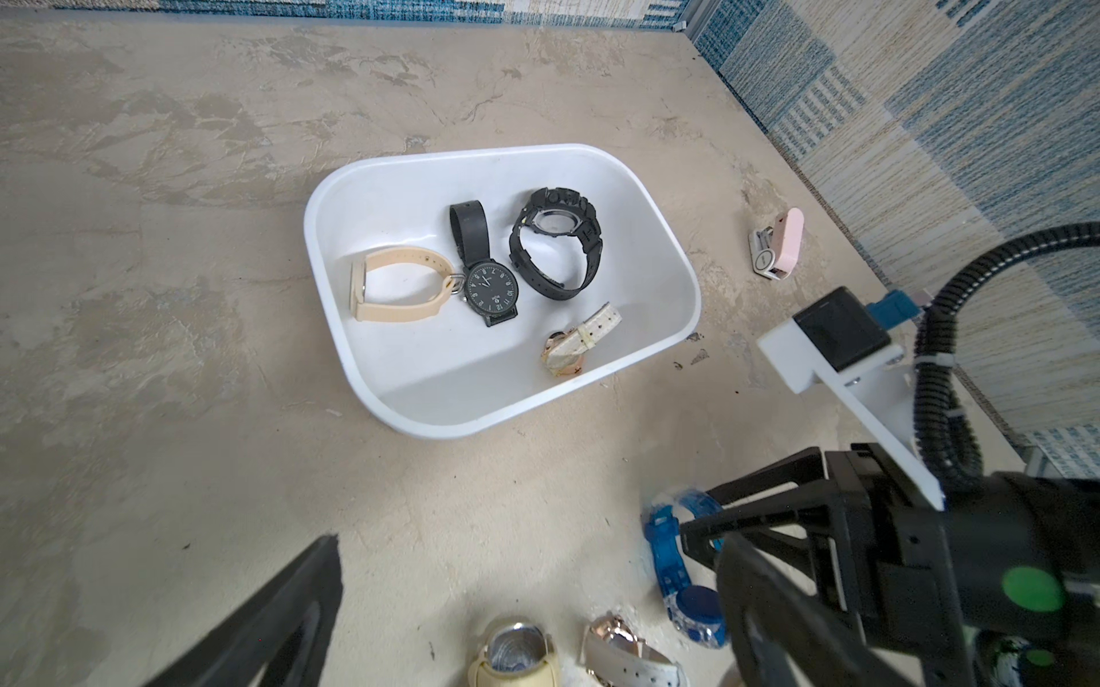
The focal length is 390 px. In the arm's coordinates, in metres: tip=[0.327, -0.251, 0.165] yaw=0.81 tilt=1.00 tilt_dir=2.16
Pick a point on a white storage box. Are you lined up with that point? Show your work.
White storage box: pixel (444, 375)
Going straight down, the gripper lands at: (448, 554)
Gap right in the image ≈ -0.013 m
Gap up in the image ≈ 0.098 m
Image right, in the arm's axes = (cos(yaw), sin(yaw)) = (cos(0.81), sin(0.81)) = (0.689, 0.724)
Image up, in the arm's axes = (-sin(yaw), cos(yaw)) = (-0.724, 0.689)
Move = gap right × image right + gap up × image up = -0.013 × (0.689, 0.724) + 0.098 × (-0.724, 0.689) = (-0.080, 0.058) m
Target = tip + move = (0.327, -0.251) + (-0.080, 0.058) = (0.247, -0.193) m
Length of the move = √((-0.080)² + 0.058²) = 0.099 m
Lined up (within 0.02 m)? 0.099 ≥ 0.02, so no
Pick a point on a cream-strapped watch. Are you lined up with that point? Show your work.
Cream-strapped watch: pixel (364, 311)
Going straight down, the gripper lands at: (448, 554)
Gap right in the image ≈ -0.065 m
Gap up in the image ≈ 0.119 m
Image right, in the arm's axes = (cos(yaw), sin(yaw)) = (cos(0.81), sin(0.81)) = (0.689, 0.724)
Image up, in the arm's axes = (-sin(yaw), cos(yaw)) = (-0.724, 0.689)
Move = gap right × image right + gap up × image up = -0.065 × (0.689, 0.724) + 0.119 × (-0.724, 0.689) = (-0.131, 0.035) m
Target = tip + move = (0.327, -0.251) + (-0.131, 0.035) = (0.196, -0.216) m
Length of the move = √((-0.131)² + 0.035²) = 0.136 m
Lined up (within 0.02 m)? 0.136 ≥ 0.02, so no
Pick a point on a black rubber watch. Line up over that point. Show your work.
Black rubber watch: pixel (490, 287)
Going straight down, the gripper lands at: (448, 554)
Gap right in the image ≈ 0.012 m
Gap up in the image ≈ 0.162 m
Image right, in the arm's axes = (cos(yaw), sin(yaw)) = (cos(0.81), sin(0.81)) = (0.689, 0.724)
Image up, in the arm's axes = (-sin(yaw), cos(yaw)) = (-0.724, 0.689)
Move = gap right × image right + gap up × image up = 0.012 × (0.689, 0.724) + 0.162 × (-0.724, 0.689) = (-0.109, 0.120) m
Target = tip + move = (0.327, -0.251) + (-0.109, 0.120) = (0.218, -0.131) m
Length of the move = √((-0.109)² + 0.120²) = 0.162 m
Lined up before moving (within 0.02 m)? 0.162 ≥ 0.02, so no
